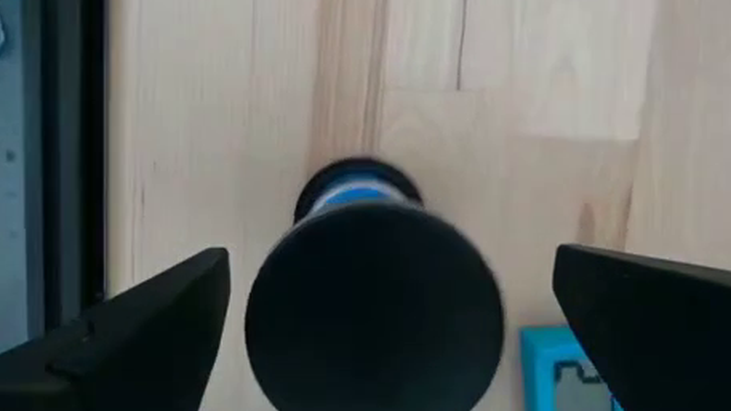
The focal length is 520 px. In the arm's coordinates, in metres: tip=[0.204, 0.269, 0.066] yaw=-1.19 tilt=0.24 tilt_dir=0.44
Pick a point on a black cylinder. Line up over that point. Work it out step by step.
Black cylinder: at (373, 315)
Where the gripper would land: (402, 272)
Error right in the picture ≈ -0.007 m
Error up in the picture ≈ -0.001 m
Picture right, in the arm's axes = (cos(yaw), sin(yaw)) = (cos(-1.19), sin(-1.19)) = (0.372, -0.928)
Picture up, in the arm's axes = (-sin(yaw), cos(yaw)) = (0.928, 0.372)
Move = error right × picture right + error up × picture up = -0.007 × (0.372, -0.928) + (-0.001) × (0.928, 0.372) = (-0.004, 0.006) m
New position = tip + move = (0.204, 0.269) + (-0.004, 0.006) = (0.200, 0.275) m
Distance to move = √((-0.004)² + 0.006²) = 0.007 m
Already lined up (within 0.02 m)? 0.007 < 0.02, so yes
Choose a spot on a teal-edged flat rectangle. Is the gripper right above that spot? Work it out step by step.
Teal-edged flat rectangle: at (568, 408)
Where the gripper would land: (402, 272)
Error right in the picture ≈ 0.066 m
Error up in the picture ≈ -0.071 m
Picture right, in the arm's axes = (cos(yaw), sin(yaw)) = (cos(-1.19), sin(-1.19)) = (0.372, -0.928)
Picture up, in the arm's axes = (-sin(yaw), cos(yaw)) = (0.928, 0.372)
Move = error right × picture right + error up × picture up = 0.066 × (0.372, -0.928) + (-0.071) × (0.928, 0.372) = (-0.041, -0.088) m
New position = tip + move = (0.204, 0.269) + (-0.041, -0.088) = (0.163, 0.181) m
Distance to move = √((-0.041)² + (-0.088)²) = 0.097 m
Lined up (within 0.02 m)? 0.097 ≥ 0.02, so no
